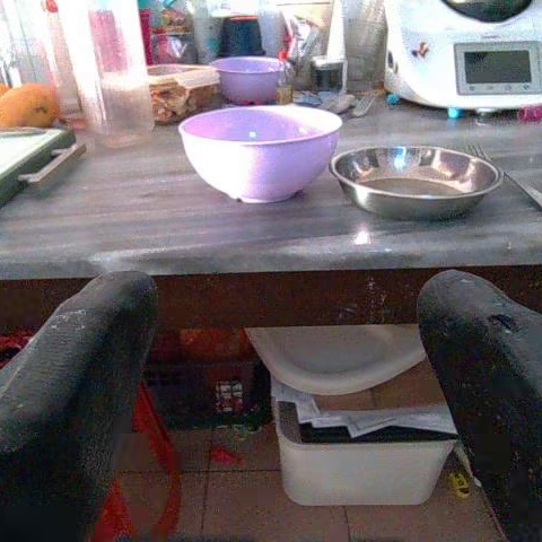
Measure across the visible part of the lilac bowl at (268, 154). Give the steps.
Physical size ≈ 11.8 cm
Edge pixels: (186, 154), (332, 154)
Apparent size = 332 - 186 = 146 px
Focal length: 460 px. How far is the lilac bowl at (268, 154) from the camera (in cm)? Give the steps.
Distance = focal length · physical size / apparent size = 460 · 11.8 / 146 = 37.2 cm
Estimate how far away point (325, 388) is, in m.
0.78
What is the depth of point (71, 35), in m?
0.51
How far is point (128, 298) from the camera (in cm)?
8.4
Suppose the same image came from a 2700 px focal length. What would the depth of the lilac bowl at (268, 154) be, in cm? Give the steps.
Distance = focal length · physical size / apparent size = 2700 · 11.8 / 146 = 218.2 cm
